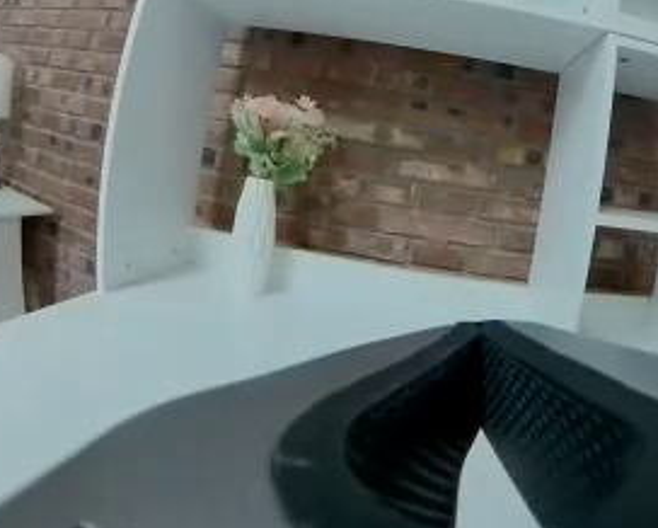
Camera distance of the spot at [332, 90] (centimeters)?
73.1 cm

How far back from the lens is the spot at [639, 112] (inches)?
21.1 in

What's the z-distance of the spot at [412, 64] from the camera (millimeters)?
663 mm

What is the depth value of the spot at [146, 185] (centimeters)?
66.3 cm

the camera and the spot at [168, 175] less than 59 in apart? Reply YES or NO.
YES

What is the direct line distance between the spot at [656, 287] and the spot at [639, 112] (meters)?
0.384 m

